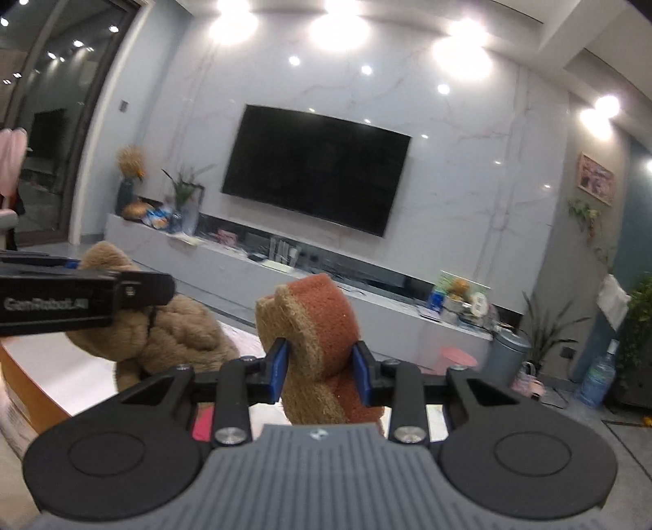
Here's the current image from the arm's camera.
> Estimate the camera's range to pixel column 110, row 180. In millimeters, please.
2156 mm, roughly.
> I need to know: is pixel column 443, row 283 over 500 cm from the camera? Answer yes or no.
No
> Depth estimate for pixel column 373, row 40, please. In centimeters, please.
About 176.1 cm.
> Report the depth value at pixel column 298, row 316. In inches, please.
Looks like 5.0 in.
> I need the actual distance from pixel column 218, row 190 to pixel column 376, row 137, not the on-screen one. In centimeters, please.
Roughly 120.7 cm in a straight line.
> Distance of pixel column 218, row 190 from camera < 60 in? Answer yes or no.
No
